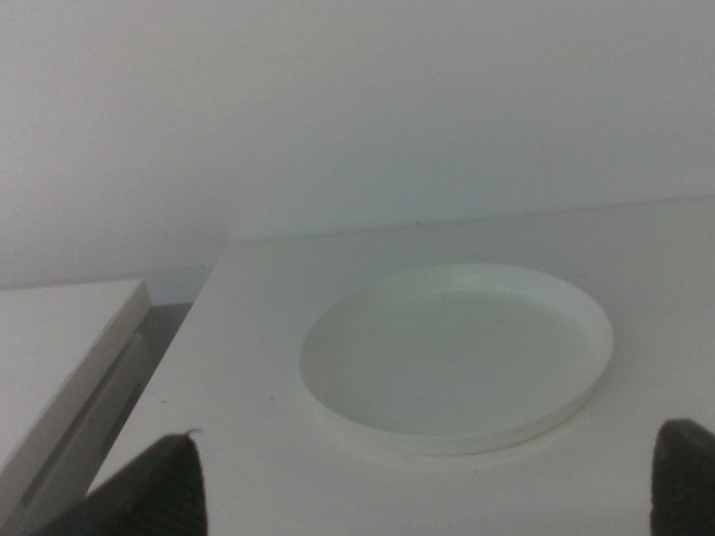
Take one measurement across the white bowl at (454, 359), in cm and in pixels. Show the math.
True span ≈ 17.9 cm
Opposite edges: (301, 359), (608, 359)
Apparent span = 608 - 301 = 307 px
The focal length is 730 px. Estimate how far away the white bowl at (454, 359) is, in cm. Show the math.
Depth = focal length × true span / apparent span = 730 × 17.9 / 307 = 42.6 cm
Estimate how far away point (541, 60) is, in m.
0.559
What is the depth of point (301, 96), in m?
0.576
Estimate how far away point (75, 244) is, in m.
0.647
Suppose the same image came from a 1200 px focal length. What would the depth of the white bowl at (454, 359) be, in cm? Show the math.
Depth = focal length × true span / apparent span = 1200 × 17.9 / 307 = 70.0 cm
